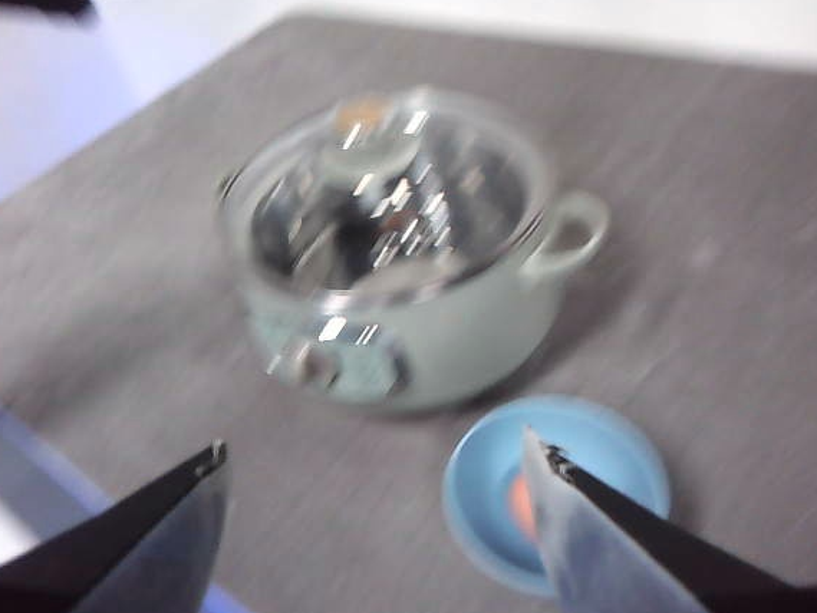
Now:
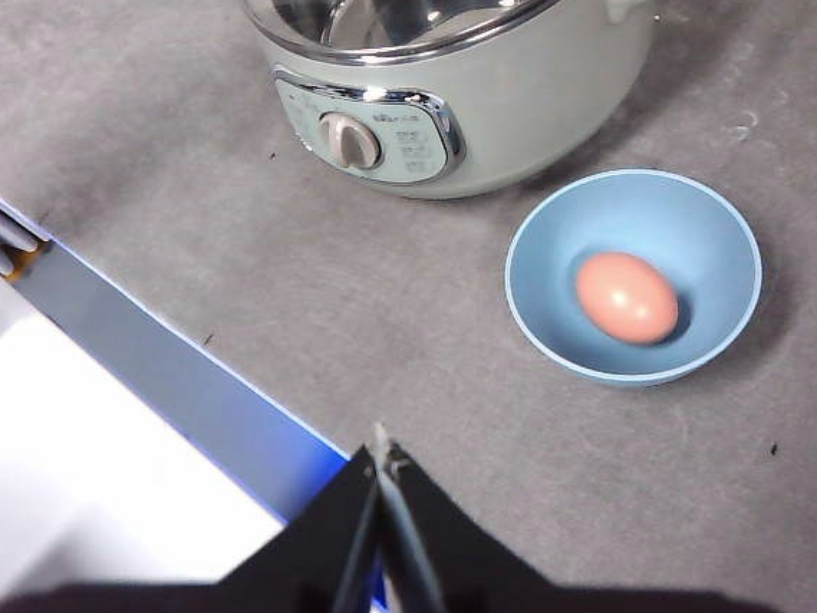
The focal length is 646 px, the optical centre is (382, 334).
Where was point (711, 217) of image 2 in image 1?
[616, 444]
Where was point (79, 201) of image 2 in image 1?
[46, 393]
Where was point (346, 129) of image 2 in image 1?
[307, 354]
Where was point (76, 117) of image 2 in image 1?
[53, 318]
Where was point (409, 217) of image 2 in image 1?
[359, 427]
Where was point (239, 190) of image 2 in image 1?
[202, 393]
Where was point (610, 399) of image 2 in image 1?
[542, 609]
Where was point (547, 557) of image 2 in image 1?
out of view
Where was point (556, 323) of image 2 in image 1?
[491, 533]
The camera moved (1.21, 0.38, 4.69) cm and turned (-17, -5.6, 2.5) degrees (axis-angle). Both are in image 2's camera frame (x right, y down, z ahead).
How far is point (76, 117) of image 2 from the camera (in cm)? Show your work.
In image 1: (53, 318)
Lens distortion: small
With the camera's turn undone = (53, 318) rotated by (17, 5.6, -2.5) degrees = (111, 138)
Parallax in x = 111 - 76 = 35 px
Pixels from centre = 111 - 382 = -271 px
Depth = (focal length * move right - pixels from centre * move ahead) / parallax = (646 * 1.21 - (-271) * 4.69) / 35 = (781.66 - (-1270.99)) / 35 = 2052.65 / 35 = 58.6 cm
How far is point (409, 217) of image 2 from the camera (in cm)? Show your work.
In image 1: (359, 427)
Lens distortion: small
With the camera's turn undone = (359, 427) rotated by (17, 5.6, -2.5) degrees = (423, 233)
Parallax in y = 233 - 217 = 16 px
Pixels from centre = 233 - 334 = -101 px
Depth = (focal length * move down - pixels from centre * move ahead) / parallax = (646 * 0.38 - (-101) * 4.69) / 16 = (245.48 - (-473.69)) / 16 = 719.17 / 16 = 44.9 cm
